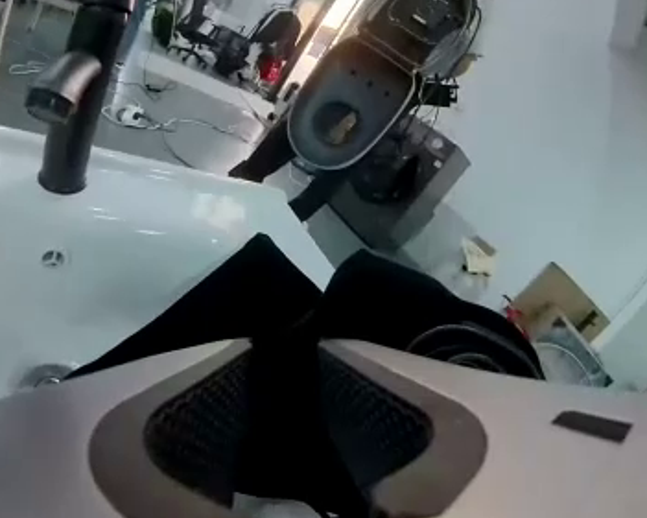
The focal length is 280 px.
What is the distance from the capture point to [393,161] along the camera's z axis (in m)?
1.715

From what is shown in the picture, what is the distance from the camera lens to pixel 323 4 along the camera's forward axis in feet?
10.663

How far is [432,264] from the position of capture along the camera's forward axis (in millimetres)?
2340

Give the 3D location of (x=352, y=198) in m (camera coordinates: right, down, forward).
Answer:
(0.213, -0.425, 1.935)

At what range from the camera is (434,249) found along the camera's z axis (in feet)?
7.641

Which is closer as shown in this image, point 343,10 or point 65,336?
point 65,336

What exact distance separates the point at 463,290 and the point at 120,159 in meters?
1.647

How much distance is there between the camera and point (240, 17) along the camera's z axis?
4.182 m

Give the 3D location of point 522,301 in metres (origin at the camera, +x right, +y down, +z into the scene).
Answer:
(1.484, 0.365, 1.913)

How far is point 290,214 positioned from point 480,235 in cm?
214.5

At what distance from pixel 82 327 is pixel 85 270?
0.048m

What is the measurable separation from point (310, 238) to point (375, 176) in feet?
5.084

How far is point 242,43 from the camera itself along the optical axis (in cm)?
374.6

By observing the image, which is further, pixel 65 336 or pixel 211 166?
pixel 211 166

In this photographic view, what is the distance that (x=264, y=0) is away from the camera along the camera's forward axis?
3.813 m

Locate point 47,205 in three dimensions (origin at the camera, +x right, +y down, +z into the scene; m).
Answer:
(-0.237, -0.035, 0.171)

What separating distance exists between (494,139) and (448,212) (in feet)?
2.364

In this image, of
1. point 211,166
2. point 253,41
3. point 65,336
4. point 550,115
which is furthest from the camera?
point 253,41

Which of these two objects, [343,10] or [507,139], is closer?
[507,139]

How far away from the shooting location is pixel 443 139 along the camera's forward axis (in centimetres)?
150.4

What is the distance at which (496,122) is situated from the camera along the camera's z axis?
6.319 feet

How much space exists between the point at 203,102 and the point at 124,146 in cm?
145.6

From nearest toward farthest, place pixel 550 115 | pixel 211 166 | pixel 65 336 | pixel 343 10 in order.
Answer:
1. pixel 65 336
2. pixel 211 166
3. pixel 550 115
4. pixel 343 10
